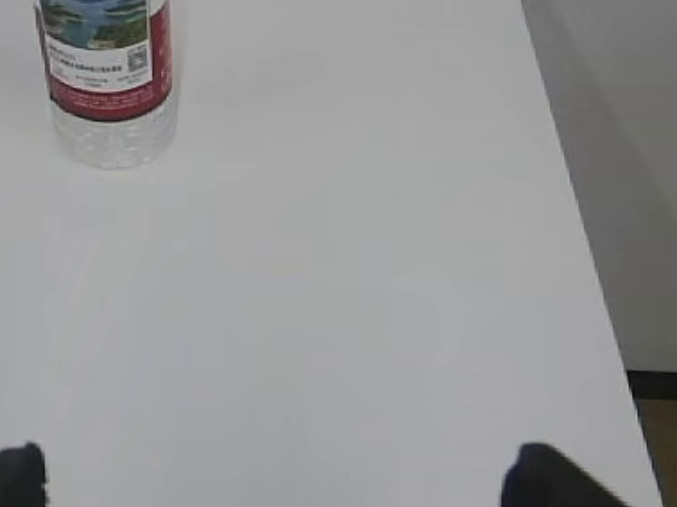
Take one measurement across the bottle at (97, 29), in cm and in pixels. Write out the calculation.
Real size ≈ 6.1 cm
Edge pixels: (38, 33), (170, 25)
Size in the image = sqrt((170 - 38)^2 + (33 - 25)^2) = 132 px
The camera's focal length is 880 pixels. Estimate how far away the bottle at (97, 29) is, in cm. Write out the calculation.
Depth = focal length * real size / size in the image = 880 * 6.1 / 132 = 40.7 cm
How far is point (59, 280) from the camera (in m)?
0.419
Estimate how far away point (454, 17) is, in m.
0.572
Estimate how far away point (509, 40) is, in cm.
56.0
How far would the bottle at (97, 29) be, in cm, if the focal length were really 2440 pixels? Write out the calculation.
Depth = focal length * real size / size in the image = 2440 * 6.1 / 132 = 112.8 cm
